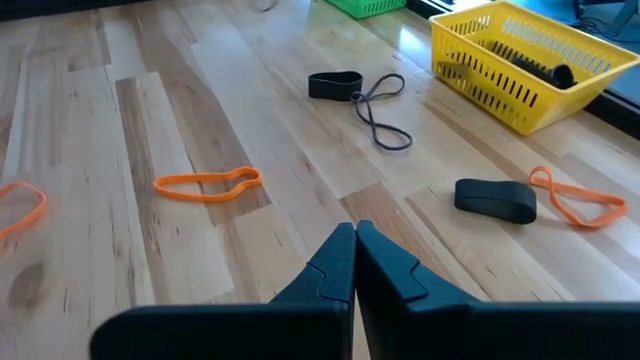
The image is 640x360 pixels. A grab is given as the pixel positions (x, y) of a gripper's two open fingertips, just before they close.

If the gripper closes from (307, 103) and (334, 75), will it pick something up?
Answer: Yes

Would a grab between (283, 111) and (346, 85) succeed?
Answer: No

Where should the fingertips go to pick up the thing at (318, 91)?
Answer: [[302, 87], [375, 99]]

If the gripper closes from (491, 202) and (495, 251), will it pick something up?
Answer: No

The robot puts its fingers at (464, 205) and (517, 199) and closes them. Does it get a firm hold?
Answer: No

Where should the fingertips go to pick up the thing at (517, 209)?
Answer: [[485, 170], [499, 243]]

